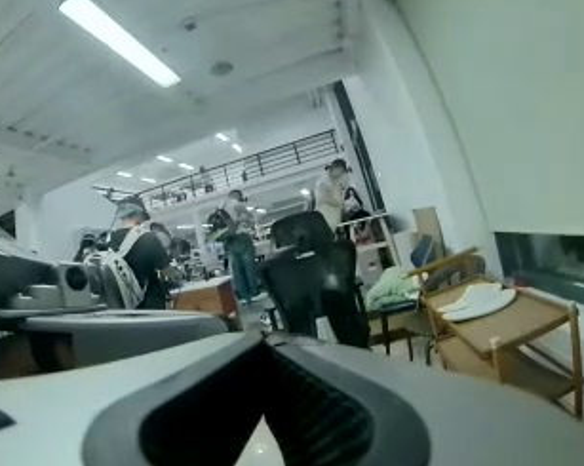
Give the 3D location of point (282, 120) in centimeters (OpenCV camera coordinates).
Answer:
(-14.1, -188.9, 459.5)

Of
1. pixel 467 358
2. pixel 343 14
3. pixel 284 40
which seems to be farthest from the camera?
pixel 284 40

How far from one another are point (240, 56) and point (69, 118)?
205.8 cm

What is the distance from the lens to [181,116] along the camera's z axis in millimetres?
3132

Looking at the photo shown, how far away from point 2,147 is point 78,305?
3.759 metres

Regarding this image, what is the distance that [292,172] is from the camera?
452.2cm

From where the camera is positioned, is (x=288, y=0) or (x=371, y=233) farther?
(x=371, y=233)

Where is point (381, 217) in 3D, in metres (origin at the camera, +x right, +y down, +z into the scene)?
(0.952, -0.149, 3.022)

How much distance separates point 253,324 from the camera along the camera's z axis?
9.938 feet

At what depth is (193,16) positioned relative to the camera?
1742 millimetres

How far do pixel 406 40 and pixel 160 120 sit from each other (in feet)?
9.415

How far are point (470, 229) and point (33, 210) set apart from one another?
210.57 inches

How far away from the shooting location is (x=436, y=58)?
1.520m

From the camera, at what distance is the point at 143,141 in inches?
127.74

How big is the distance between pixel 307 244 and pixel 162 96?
2.514m

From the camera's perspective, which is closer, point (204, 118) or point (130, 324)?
point (130, 324)

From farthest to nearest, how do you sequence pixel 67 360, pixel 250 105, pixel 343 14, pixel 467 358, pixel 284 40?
pixel 250 105 → pixel 284 40 → pixel 343 14 → pixel 467 358 → pixel 67 360

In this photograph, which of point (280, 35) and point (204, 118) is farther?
point (204, 118)

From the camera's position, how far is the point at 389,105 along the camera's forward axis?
2277mm

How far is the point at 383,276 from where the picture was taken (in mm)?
2215

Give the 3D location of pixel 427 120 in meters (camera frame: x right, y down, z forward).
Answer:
(0.902, -0.710, 1.721)

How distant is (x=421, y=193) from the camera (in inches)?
88.27

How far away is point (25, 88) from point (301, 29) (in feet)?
8.754
